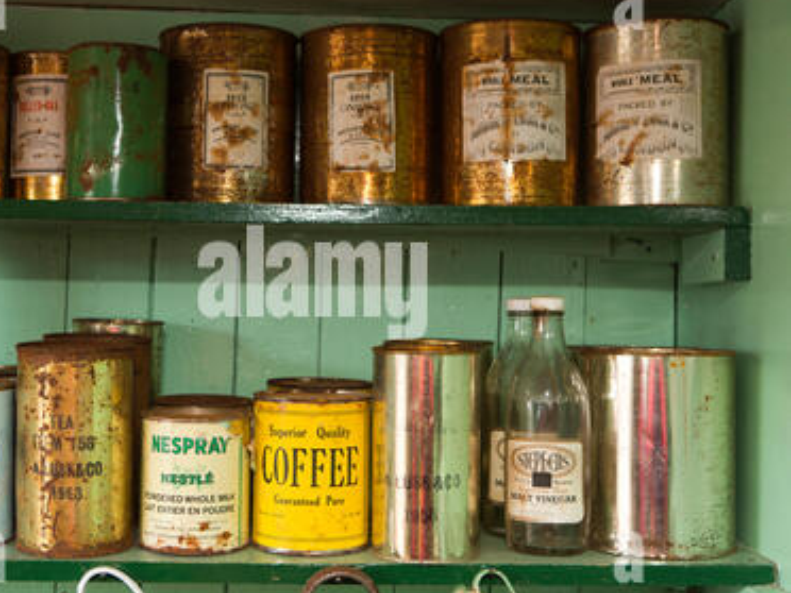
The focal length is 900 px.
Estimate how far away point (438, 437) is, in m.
1.001
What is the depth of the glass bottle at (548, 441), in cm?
102.7
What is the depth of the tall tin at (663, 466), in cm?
102.1
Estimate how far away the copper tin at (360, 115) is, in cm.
109.6
